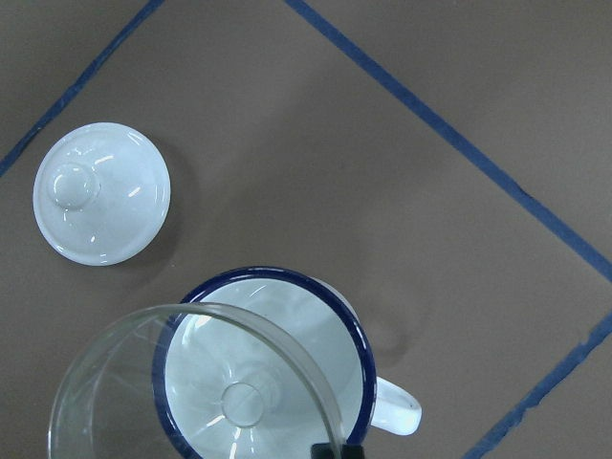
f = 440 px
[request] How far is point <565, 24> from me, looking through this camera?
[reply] Roughly 0.303 m from the viewpoint.
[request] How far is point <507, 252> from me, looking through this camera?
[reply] Roughly 0.296 m from the viewpoint.
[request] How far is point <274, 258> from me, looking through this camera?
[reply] Roughly 0.317 m from the viewpoint.
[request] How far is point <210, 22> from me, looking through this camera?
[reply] Roughly 0.339 m from the viewpoint.
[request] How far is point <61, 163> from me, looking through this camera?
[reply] Roughly 0.323 m from the viewpoint.
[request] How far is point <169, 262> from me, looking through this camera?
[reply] Roughly 0.328 m from the viewpoint.
